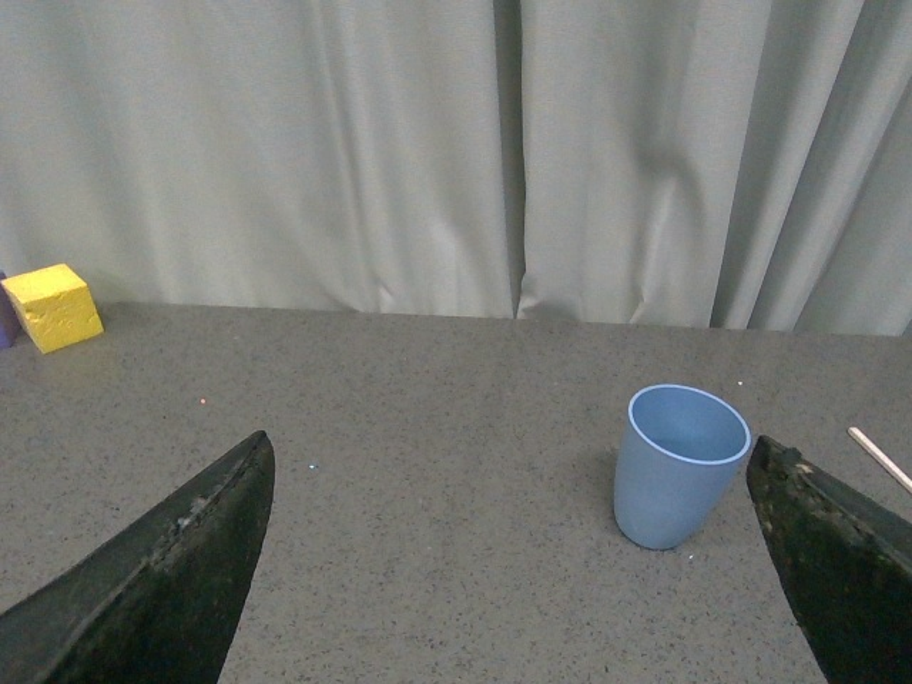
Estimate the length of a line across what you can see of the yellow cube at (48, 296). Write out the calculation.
Actual size ≈ 8.1 cm
Edge pixels: (39, 270), (67, 344)
Size in the image = √((67 − 39)² + (344 − 270)²) = 79 px
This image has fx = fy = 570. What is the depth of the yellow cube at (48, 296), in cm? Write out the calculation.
Depth = focal length × actual size / size in the image = 570 × 8.1 / 79 = 58.4 cm
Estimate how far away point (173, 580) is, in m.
0.068
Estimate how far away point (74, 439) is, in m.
0.471
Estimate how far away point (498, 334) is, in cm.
65.7
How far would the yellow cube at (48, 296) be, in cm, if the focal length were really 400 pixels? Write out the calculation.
Depth = focal length × actual size / size in the image = 400 × 8.1 / 79 = 41.0 cm
